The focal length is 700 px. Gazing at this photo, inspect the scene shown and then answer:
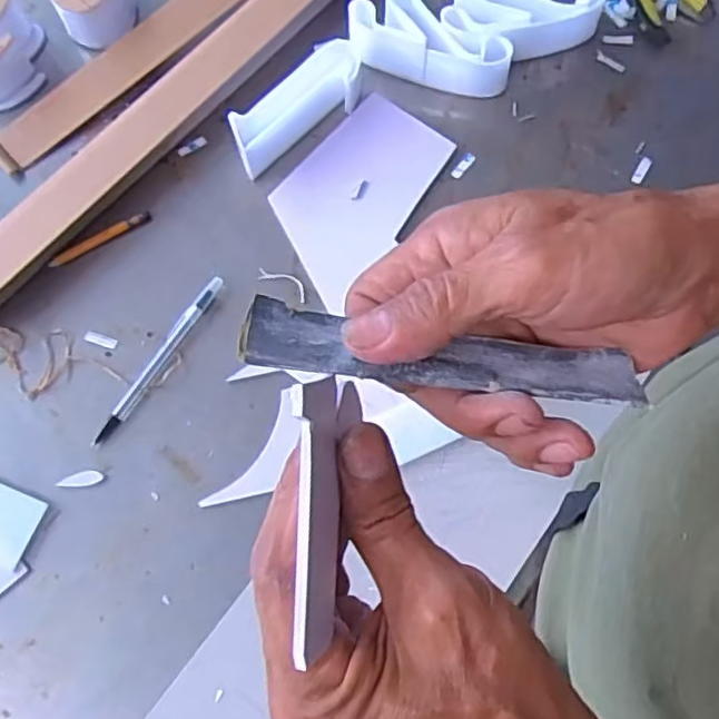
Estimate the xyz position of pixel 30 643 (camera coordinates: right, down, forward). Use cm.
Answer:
(-21.9, 19.0, 47.0)

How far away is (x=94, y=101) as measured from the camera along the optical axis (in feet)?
1.950

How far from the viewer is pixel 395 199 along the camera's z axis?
568mm

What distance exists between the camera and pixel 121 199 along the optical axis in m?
0.570

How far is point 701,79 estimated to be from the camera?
60.3 cm

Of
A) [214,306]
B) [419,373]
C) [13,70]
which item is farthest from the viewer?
[13,70]

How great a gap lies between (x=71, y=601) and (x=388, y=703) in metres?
0.349

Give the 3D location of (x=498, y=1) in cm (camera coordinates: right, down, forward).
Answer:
(11.4, -29.5, 58.1)

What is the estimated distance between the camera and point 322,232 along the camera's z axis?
0.556 m

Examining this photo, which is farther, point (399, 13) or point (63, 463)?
point (399, 13)

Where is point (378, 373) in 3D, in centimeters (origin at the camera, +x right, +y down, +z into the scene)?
(0.6, 0.5, 23.4)

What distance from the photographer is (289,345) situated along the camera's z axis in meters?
0.236

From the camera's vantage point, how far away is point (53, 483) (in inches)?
19.71

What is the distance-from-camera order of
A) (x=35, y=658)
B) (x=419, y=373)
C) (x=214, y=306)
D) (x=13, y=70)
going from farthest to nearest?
(x=13, y=70) → (x=214, y=306) → (x=35, y=658) → (x=419, y=373)

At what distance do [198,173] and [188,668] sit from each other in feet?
1.241

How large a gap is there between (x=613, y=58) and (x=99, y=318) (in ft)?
1.585

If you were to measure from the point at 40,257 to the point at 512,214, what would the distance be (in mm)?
436

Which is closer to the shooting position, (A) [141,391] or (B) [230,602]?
(B) [230,602]

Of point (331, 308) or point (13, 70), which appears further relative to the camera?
point (13, 70)

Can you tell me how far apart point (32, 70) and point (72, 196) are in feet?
0.455

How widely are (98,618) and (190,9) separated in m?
0.494

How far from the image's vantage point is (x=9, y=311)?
543 mm

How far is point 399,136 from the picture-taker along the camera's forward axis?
58.4cm
